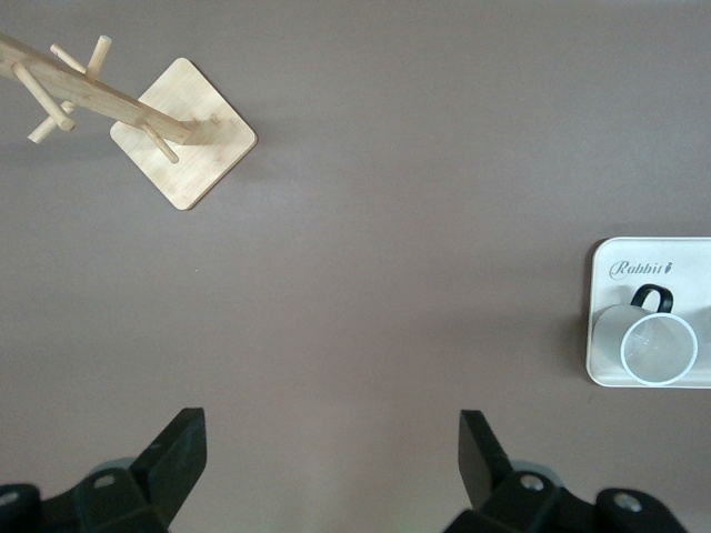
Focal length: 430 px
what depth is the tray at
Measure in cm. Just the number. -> 61.4
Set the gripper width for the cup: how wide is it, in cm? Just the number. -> 9.4
